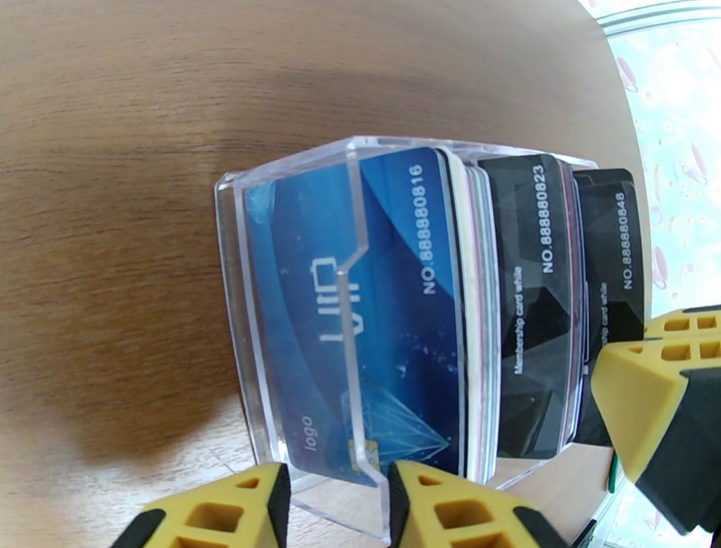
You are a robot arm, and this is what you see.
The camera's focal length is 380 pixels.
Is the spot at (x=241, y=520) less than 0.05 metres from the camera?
nope

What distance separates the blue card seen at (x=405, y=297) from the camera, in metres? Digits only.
0.074

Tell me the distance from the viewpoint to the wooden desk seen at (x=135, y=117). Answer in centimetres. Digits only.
8.7

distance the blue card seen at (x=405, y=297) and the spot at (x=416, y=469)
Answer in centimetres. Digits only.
4.1

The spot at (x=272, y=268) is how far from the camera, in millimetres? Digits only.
90

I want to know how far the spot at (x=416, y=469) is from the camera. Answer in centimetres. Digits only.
8.0

